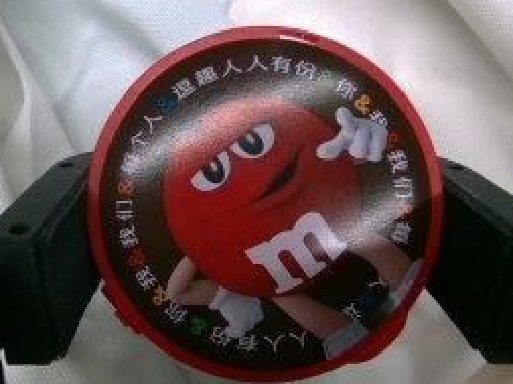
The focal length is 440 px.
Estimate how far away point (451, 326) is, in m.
0.133
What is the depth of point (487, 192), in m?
0.082
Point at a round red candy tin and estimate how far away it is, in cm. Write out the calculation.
Pixel: (264, 187)
Edge pixels: (88, 204), (441, 204)
Size in the image = 441 - 88 = 353 px
Physical size ≈ 5.6 cm
Depth = focal length * physical size / size in the image = 440 * 5.6 / 353 = 7.0 cm
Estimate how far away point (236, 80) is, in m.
0.069
